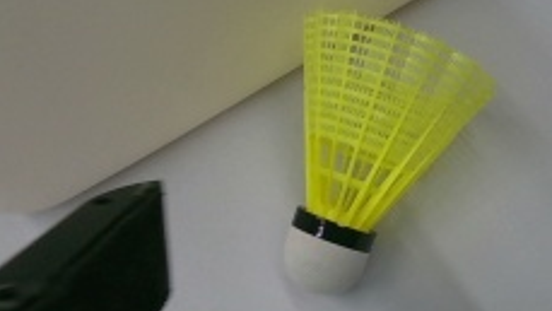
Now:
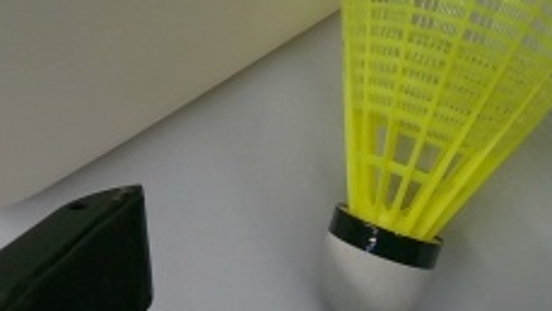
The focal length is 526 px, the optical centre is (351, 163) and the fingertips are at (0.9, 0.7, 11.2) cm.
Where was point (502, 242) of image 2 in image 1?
[423, 235]
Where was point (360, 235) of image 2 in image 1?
[312, 225]
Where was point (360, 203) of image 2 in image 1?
[314, 202]
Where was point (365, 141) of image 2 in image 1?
[317, 157]
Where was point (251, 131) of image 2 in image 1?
[236, 153]
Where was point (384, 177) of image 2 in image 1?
[330, 183]
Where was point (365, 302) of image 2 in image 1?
[316, 277]
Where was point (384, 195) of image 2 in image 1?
[331, 196]
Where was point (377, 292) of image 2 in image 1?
[326, 269]
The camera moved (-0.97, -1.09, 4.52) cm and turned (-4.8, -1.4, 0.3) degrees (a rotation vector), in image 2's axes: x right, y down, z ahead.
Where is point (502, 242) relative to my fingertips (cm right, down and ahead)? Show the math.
Match in image 1: (423, 235)
Lens distortion: small
Without the rotation = (423, 235) rotated by (4.8, 1.4, -0.3) degrees = (436, 190)
Disparity in x = 436 - 502 = -66 px
Pixels from centre = 436 - 351 = 85 px
Depth = (focal length * move right - pixels from centre * move ahead) / disparity = (526 * (-0.97) - 85 * 4.52) / (-66) = (-510.22 - 384.2) / (-66) = -894.42 / (-66) = 13.6 cm
Right of the camera = (x - centre x) * depth / focal length = (502 - 351) * 13.6 / 526 = 3.9 cm
Down from the camera = (y - centre y) * depth / focal length = (242 - 163) * 13.6 / 526 = 2.0 cm
From the fingertips = (right, down, depth) - fingertips = (3.9, 2.0, 13.6) - (0.9, 0.7, 11.2) = (3.0, 1.3, 2.4) cm
Would the fingertips close on that exact spot? no
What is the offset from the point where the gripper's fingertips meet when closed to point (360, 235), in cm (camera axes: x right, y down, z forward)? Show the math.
Match in image 1: (312, 225)
Lens distortion: small
Without the rotation = (312, 225) rotated by (4.8, 1.4, -0.3) degrees = (325, 181)
Disparity in y = 181 - 235 = -54 px
Pixels from centre = 181 - 163 = 18 px
Depth = (focal length * move down - pixels from centre * move ahead) / disparity = (526 * (-1.09) - 18 * 4.52) / (-54) = (-573.34 - 81.36) / (-54) = -654.7 / (-54) = 12.1 cm
Right of the camera = (x - centre x) * depth / focal length = (360 - 351) * 12.1 / 526 = 0.2 cm
Down from the camera = (y - centre y) * depth / focal length = (235 - 163) * 12.1 / 526 = 1.7 cm
From the fingertips = (right, down, depth) - fingertips = (0.2, 1.7, 12.1) - (0.9, 0.7, 11.2) = (-0.7, 1.0, 0.9) cm
Would the fingertips close on that exact spot? maybe
